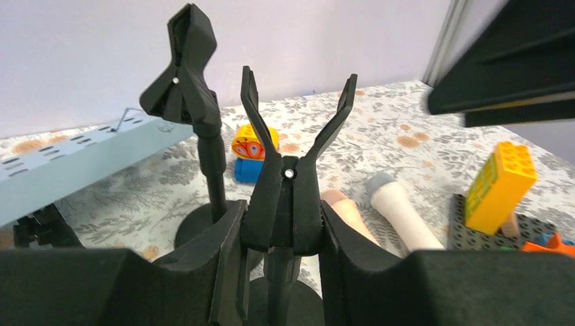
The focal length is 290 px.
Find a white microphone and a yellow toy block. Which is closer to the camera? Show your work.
White microphone: pixel (386, 190), depth ~ 37.0 cm
Yellow toy block: pixel (506, 178), depth ~ 31.9 cm
Depths: 31.9 < 37.0
Closer: yellow toy block
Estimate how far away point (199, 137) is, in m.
0.248
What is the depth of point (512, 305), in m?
0.030
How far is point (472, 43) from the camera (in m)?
0.146
